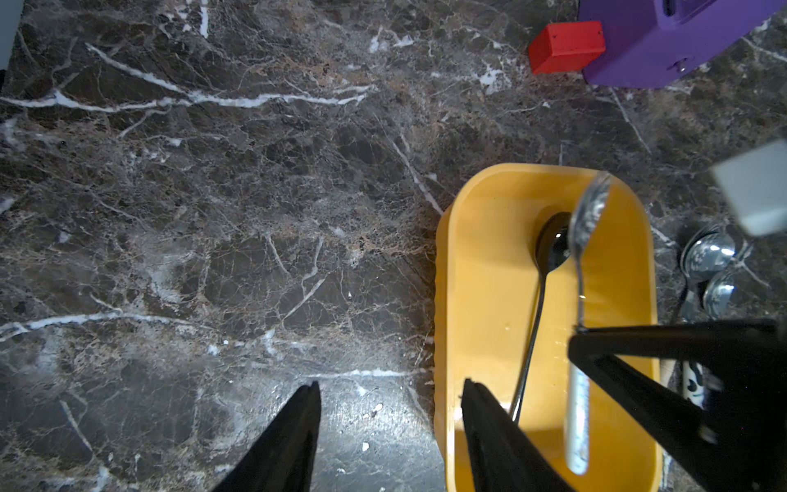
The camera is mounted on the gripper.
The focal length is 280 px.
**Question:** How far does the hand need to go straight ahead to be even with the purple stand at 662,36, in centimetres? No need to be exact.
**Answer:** Approx. 22 centimetres.

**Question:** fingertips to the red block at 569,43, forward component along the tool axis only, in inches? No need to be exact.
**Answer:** Looks like 9 inches.

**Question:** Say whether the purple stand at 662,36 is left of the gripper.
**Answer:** No.

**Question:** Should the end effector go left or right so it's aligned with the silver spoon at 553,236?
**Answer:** Pretty sure it's right.

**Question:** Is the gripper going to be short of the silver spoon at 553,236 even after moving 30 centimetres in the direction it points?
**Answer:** No.

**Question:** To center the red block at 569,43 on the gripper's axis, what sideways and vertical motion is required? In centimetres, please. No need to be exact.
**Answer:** You'd move 17 centimetres right and 12 centimetres up.

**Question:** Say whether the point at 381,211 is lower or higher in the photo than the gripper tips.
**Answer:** The point at 381,211 is higher in the photo.

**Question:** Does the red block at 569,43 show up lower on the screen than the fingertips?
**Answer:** No.

